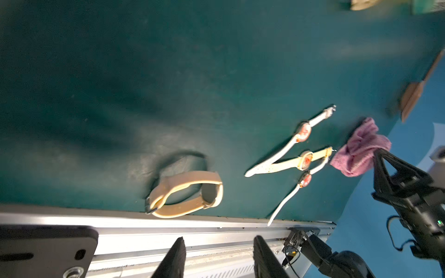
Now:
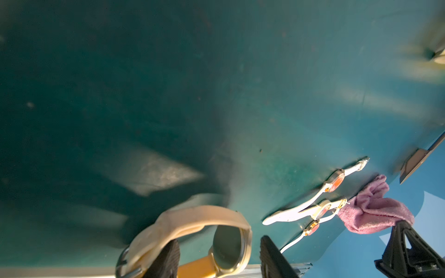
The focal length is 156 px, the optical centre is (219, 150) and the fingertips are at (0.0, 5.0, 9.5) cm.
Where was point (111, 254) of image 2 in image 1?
[139, 200]
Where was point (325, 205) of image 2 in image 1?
[305, 155]
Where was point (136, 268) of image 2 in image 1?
[156, 208]
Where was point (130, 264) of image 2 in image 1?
[152, 205]
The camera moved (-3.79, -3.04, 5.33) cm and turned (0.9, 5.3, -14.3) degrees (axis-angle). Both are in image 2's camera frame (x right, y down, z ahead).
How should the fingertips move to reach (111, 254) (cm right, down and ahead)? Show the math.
Match in image 1: (139, 200)
Lens distortion: small
Corrected for the turn = (139, 200) rotated by (-0.9, -5.3, 14.3) degrees = (108, 181)
Shift in y = 181 - 254 = -73 px
Pixels from centre = 181 - 150 = 31 px
Depth = (focal length * move down - pixels from centre * move ahead) / shift = (156 * (-3.04) - 31 * 5.33) / (-73) = (-474.24 - 165.23) / (-73) = -639.47 / (-73) = 8.8 cm
Right of the camera ≈ -6.1 cm
Down from the camera ≈ 5.4 cm
From the fingertips = (right, down, depth) - fingertips = (-6.1, 5.4, 8.8) - (0.0, 5.0, 9.5) = (-6.1, 0.4, -0.7) cm
Would the fingertips close on that exact spot? no
